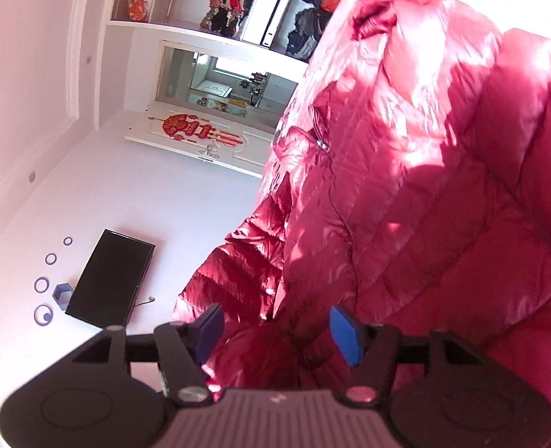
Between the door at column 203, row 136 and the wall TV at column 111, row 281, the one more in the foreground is the wall TV.
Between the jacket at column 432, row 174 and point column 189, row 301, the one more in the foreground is the jacket at column 432, row 174.
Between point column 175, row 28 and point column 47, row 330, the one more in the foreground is point column 47, row 330.
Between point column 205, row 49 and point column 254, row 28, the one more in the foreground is point column 254, row 28.
